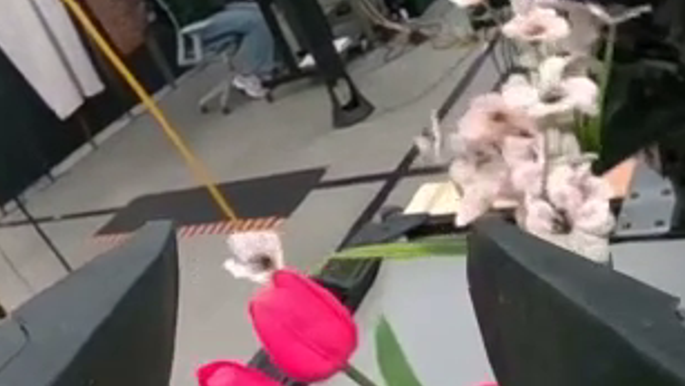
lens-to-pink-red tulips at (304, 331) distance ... 30 centimetres
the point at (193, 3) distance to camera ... 497 centimetres
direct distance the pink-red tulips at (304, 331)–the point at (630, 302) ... 23 centimetres
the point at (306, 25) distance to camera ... 403 centimetres
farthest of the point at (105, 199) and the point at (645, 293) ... the point at (105, 199)
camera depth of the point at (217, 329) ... 276 centimetres
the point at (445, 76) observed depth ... 402 centimetres
